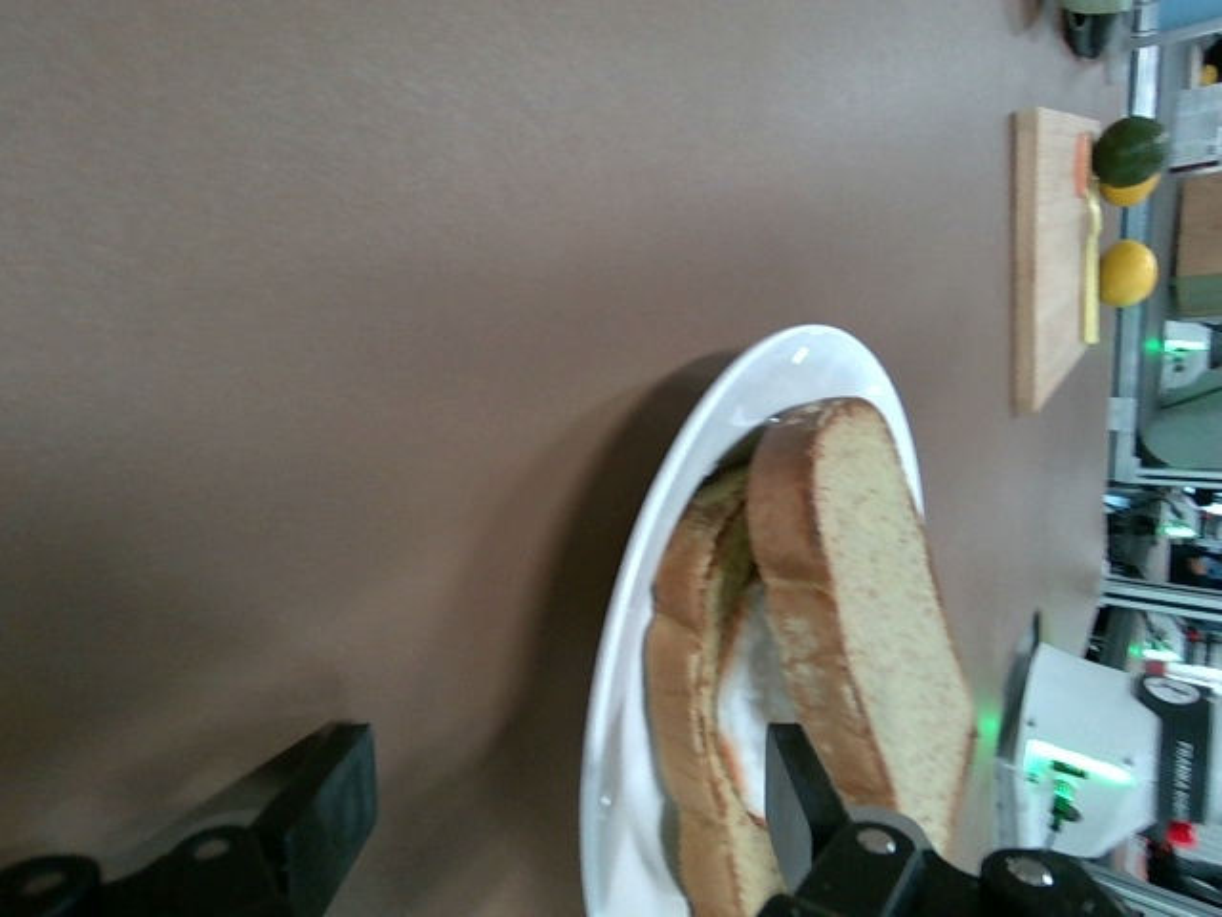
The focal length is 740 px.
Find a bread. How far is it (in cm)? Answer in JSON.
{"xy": [871, 667], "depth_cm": 19.6}
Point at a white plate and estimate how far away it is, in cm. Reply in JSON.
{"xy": [804, 363], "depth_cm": 22.7}
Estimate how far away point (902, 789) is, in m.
0.20
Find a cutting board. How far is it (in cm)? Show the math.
Position in the image: (1051, 211)
Opposite edges: (1055, 111), (1055, 390)
Apparent size = 390 − 111 = 279 px
Real size ≈ 24.1 cm
Depth = focal length × real size ÷ apparent size = 740 × 24.1 ÷ 279 = 63.9 cm
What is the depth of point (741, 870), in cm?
21.0
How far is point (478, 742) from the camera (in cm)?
17.5
